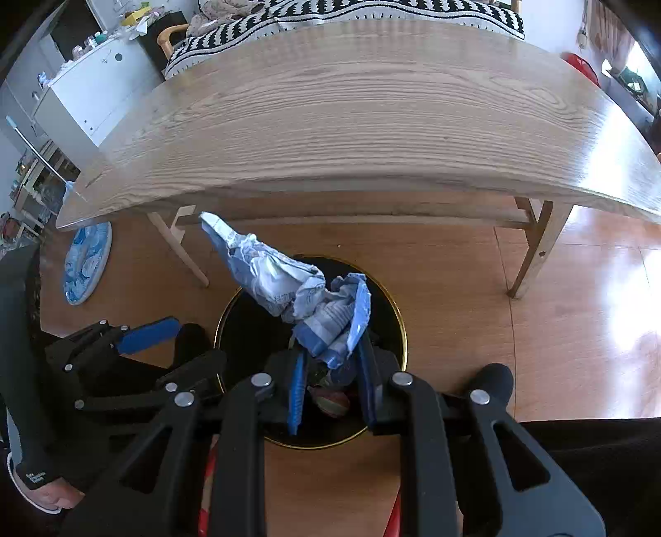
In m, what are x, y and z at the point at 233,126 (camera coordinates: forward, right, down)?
(0.188, -0.088, -0.129)

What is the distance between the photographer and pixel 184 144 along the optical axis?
7.82 inches

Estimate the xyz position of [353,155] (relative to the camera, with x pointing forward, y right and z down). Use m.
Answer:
(0.141, 0.013, -0.069)

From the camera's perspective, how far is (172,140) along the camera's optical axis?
0.21 metres

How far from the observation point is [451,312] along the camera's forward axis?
514 mm

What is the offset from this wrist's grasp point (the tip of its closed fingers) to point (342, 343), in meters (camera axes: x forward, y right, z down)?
(-0.032, 0.003, -0.008)

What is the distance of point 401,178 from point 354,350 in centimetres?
9.6

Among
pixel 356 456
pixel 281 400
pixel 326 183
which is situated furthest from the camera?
pixel 356 456

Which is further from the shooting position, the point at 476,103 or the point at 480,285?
the point at 480,285

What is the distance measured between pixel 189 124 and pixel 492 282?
0.65m

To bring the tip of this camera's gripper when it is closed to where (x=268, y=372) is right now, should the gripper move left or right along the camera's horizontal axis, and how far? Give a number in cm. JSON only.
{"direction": "left", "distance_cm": 2.4}

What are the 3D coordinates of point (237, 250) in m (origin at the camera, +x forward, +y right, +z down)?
(0.121, -0.047, -0.010)

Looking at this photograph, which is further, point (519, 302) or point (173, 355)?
point (173, 355)

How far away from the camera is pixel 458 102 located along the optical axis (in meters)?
0.15

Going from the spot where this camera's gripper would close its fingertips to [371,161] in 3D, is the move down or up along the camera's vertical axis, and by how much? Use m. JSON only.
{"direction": "up", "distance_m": 0.100}

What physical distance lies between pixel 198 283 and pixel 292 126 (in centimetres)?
59.8

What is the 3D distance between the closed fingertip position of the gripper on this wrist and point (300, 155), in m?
0.11

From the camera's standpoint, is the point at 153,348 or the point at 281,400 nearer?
the point at 281,400

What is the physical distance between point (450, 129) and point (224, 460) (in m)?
0.20

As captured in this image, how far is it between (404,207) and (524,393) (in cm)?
49.8

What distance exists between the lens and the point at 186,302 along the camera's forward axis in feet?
2.14

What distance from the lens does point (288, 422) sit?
0.211 ft

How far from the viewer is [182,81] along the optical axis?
1.189ft

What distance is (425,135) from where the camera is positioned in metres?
0.14

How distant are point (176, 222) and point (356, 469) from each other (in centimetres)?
66.3

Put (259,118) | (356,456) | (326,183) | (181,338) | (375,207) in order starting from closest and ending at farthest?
(326,183) → (259,118) → (375,207) → (356,456) → (181,338)

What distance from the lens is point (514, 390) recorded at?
40.9 centimetres
